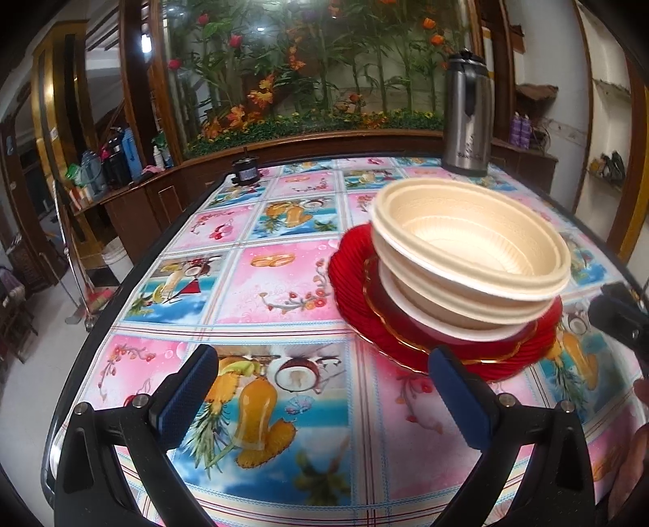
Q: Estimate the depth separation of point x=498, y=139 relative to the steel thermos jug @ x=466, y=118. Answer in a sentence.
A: It's 0.728 metres deeper.
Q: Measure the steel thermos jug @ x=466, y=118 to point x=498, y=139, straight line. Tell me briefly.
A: roughly 1.198 metres
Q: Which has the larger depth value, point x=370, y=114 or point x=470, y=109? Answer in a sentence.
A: Point x=370, y=114 is further away.
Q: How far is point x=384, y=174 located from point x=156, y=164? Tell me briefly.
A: 1.398 metres
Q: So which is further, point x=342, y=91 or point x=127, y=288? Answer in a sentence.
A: That would be point x=342, y=91.
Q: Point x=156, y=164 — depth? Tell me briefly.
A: Depth: 1.161 metres.
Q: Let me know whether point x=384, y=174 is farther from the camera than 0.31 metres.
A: yes
